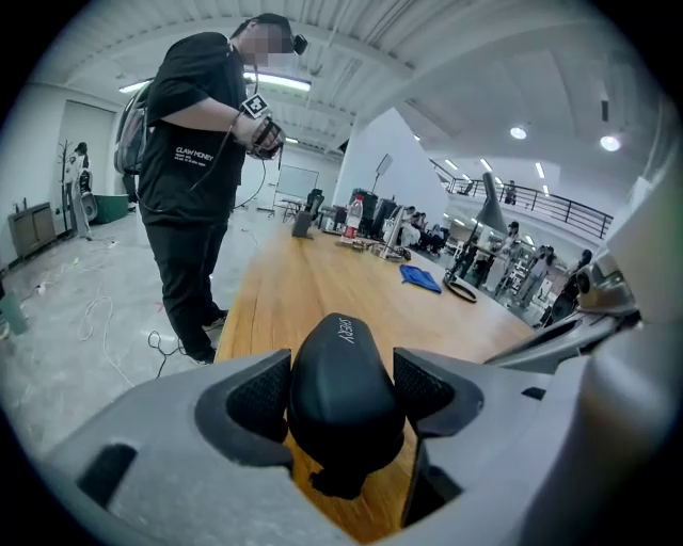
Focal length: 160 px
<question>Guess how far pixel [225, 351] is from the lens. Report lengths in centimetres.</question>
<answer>In camera coordinates, pixel [225, 351] has a depth of 14.7 cm.</answer>
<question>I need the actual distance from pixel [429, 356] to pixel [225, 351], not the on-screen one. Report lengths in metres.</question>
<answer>Going straight from pixel [429, 356] to pixel [225, 351] covers 0.199 m.</answer>
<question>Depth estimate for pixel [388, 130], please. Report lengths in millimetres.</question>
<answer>Pixel [388, 130] has a depth from the camera of 2996 mm.</answer>
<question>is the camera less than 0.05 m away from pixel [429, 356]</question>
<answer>no</answer>
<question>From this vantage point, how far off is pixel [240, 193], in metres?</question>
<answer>Pixel [240, 193] appears at a camera distance of 4.116 m.</answer>
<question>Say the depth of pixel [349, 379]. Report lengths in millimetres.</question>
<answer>The estimated depth of pixel [349, 379] from the camera is 90 mm.</answer>
